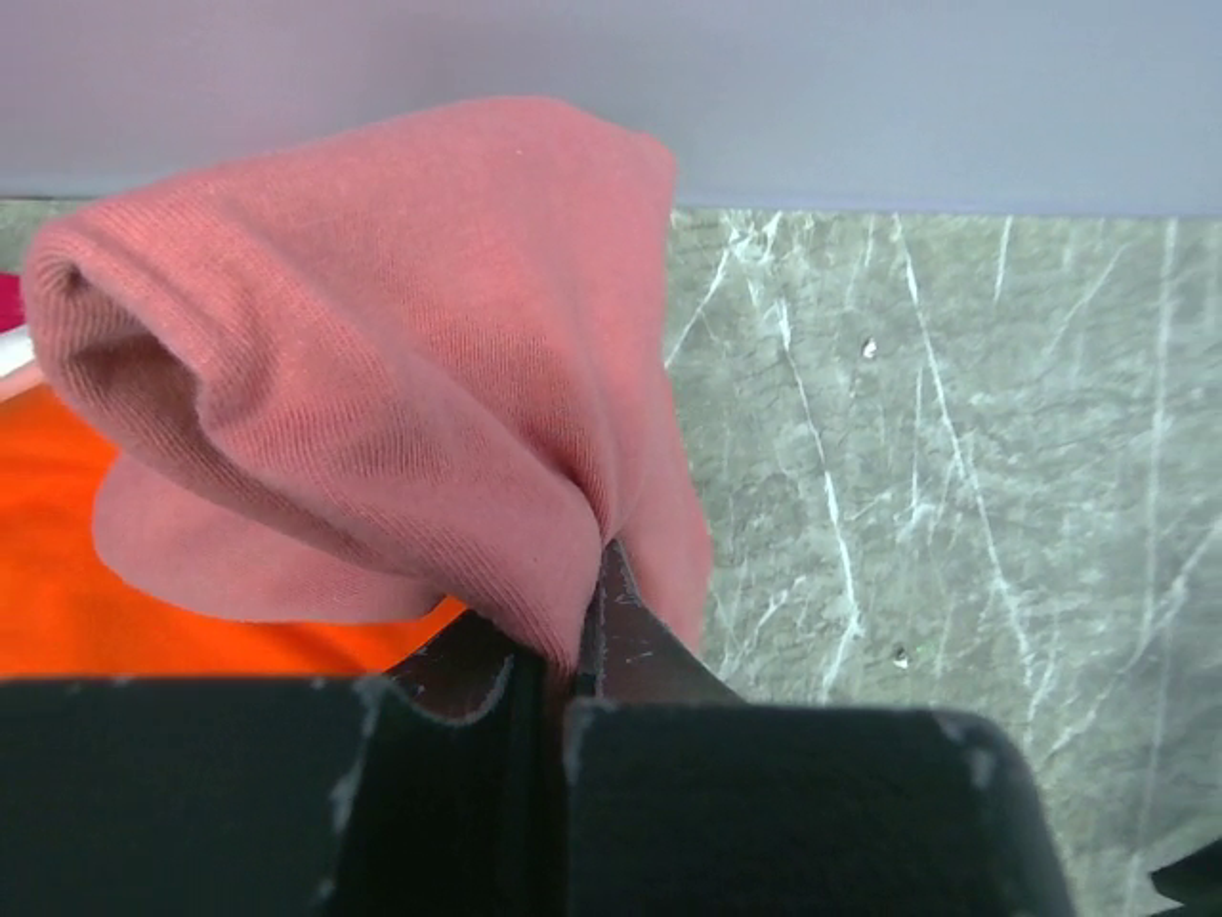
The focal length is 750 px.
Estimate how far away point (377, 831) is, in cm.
3.7
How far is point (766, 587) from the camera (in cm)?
44.6
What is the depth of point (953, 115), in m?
0.396
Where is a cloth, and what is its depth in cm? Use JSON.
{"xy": [340, 440], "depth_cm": 8.9}
